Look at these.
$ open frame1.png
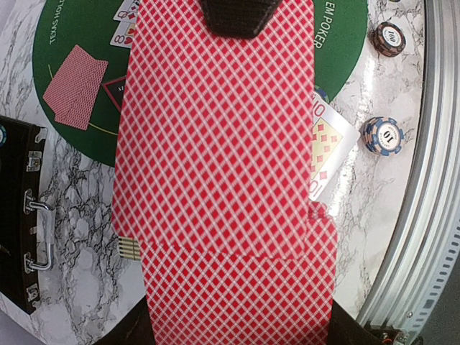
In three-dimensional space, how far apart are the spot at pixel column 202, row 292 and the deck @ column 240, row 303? 12 millimetres
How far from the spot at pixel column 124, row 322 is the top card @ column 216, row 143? 64 millimetres
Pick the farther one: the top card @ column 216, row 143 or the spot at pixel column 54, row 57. the spot at pixel column 54, row 57
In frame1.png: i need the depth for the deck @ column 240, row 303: 68 millimetres
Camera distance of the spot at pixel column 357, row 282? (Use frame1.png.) 242 millimetres
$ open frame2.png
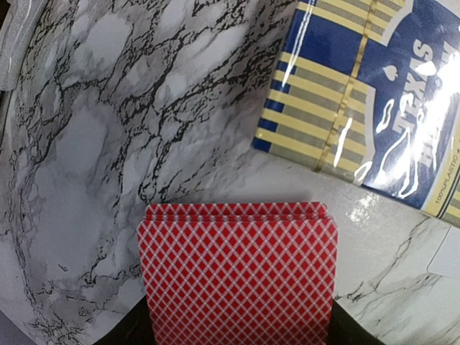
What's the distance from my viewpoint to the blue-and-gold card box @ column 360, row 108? 55 millimetres
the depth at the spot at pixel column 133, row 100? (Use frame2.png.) 81 millimetres
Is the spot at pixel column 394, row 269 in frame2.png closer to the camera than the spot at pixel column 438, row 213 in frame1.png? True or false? true
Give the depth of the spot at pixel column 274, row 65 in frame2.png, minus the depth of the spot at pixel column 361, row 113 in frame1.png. -156 millimetres
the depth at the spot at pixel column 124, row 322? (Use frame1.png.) 64 millimetres
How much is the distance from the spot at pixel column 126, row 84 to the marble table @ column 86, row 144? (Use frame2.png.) 31 millimetres
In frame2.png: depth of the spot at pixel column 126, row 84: 80 millimetres
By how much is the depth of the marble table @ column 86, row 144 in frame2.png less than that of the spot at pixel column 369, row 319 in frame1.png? 156 millimetres
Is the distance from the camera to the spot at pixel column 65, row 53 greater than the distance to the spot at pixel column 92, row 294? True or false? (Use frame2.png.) false
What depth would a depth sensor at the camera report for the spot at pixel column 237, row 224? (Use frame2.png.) 67 millimetres
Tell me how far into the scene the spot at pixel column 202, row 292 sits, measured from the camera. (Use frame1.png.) 68 millimetres
